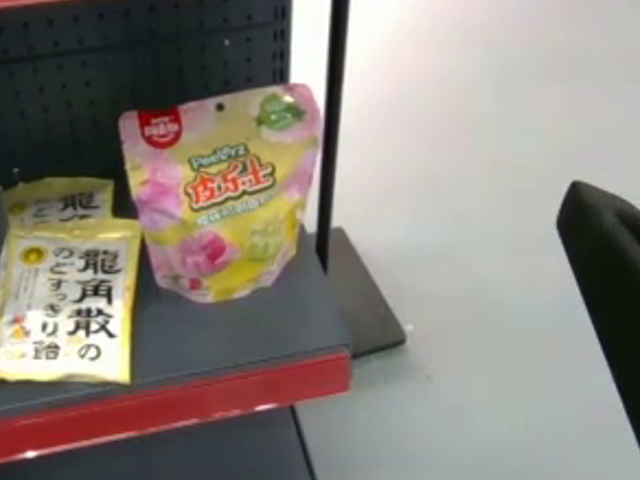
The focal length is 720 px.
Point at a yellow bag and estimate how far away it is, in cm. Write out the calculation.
Pixel: (62, 340)
Edge pixels: (5, 299), (131, 309)
Size in the image = √((131 − 5)² + (309 − 299)²) = 126 px
Actual size ≈ 11.9 cm
Distance from the camera = focal length × actual size ÷ size in the image = 720 × 11.9 ÷ 126 = 68.0 cm
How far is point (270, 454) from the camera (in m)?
1.04
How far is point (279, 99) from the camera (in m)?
0.61
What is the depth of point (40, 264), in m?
0.71
